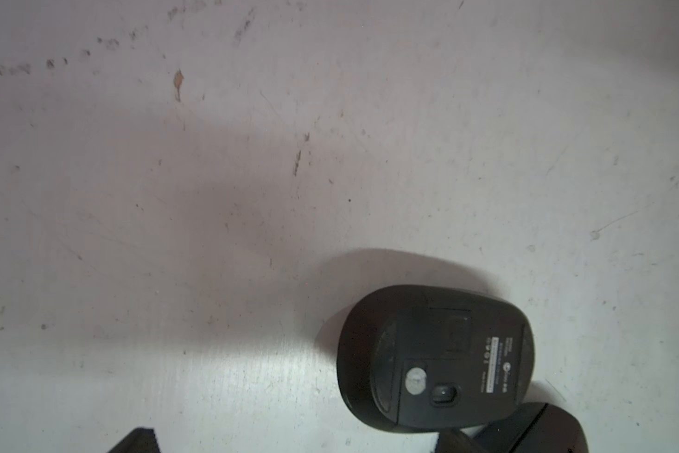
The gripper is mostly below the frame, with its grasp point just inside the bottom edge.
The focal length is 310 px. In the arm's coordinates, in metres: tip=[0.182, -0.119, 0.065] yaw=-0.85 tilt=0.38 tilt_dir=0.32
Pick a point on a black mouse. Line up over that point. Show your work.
Black mouse: at (436, 348)
Where the gripper would land: (276, 367)
Offset right in the image ≈ 0.063 m
Offset up in the image ≈ 0.016 m
Image right, in the arm's axes = (cos(yaw), sin(yaw)) = (cos(-0.85), sin(-0.85)) = (0.660, -0.751)
Image up, in the arm's axes = (-sin(yaw), cos(yaw)) = (0.751, 0.660)
Move = offset right * image right + offset up * image up = 0.063 * (0.660, -0.751) + 0.016 * (0.751, 0.660) = (0.054, -0.037) m
New position = tip + move = (0.182, -0.119) + (0.054, -0.037) = (0.236, -0.156) m
Length of the move = sqrt(0.054^2 + (-0.037)^2) = 0.065 m
Lined up before moving (within 0.02 m)? 0.065 >= 0.02, so no
